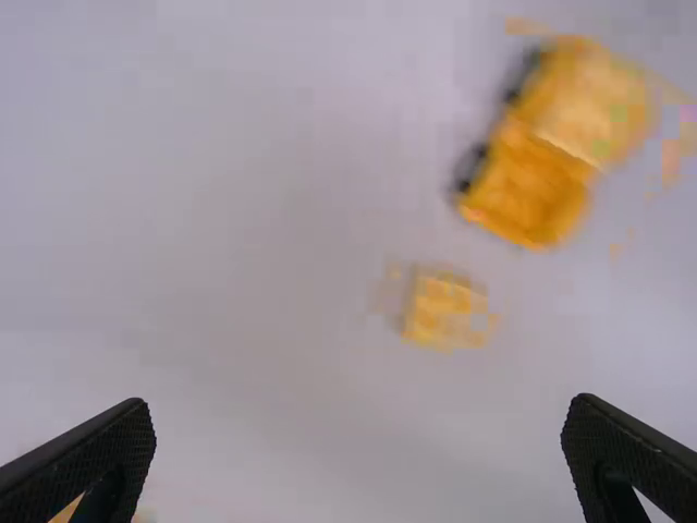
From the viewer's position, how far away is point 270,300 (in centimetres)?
25.5

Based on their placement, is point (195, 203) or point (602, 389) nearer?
point (195, 203)

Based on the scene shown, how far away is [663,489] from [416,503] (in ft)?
0.892

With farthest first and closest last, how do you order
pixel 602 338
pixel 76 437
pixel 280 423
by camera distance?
pixel 280 423, pixel 602 338, pixel 76 437

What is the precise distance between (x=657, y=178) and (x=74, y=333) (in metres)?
0.354

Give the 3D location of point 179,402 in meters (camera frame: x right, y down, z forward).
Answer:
(-0.118, 0.090, 0.279)

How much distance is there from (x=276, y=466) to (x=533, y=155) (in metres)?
0.255

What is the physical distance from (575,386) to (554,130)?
16.8 cm

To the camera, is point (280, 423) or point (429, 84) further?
point (280, 423)

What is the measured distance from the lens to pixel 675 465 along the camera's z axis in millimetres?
63

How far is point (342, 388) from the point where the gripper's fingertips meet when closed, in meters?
0.184

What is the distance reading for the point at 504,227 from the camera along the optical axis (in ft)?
0.715

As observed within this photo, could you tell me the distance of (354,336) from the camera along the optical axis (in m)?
0.261

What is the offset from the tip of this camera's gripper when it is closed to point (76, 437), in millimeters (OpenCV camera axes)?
(-49, -5, -22)

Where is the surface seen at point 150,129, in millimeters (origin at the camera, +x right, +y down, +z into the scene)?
(-111, -73, 226)

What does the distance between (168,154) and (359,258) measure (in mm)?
120

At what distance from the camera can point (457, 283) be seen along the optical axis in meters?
0.233

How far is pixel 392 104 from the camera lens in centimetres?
21.9

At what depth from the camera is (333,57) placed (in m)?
0.213

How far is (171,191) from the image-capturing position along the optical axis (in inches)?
9.29

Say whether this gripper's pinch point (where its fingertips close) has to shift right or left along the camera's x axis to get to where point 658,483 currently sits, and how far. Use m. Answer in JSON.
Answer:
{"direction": "right", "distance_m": 0.047}

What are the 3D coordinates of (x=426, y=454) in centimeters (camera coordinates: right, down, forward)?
(4.6, 12.8, 28.8)

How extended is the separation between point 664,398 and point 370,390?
189mm

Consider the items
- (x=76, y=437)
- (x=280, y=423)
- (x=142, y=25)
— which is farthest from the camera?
(x=280, y=423)

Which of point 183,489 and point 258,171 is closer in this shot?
point 258,171

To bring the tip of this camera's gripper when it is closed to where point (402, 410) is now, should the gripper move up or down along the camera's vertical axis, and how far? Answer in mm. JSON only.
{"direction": "down", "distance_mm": 60}

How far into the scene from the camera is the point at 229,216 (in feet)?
0.786
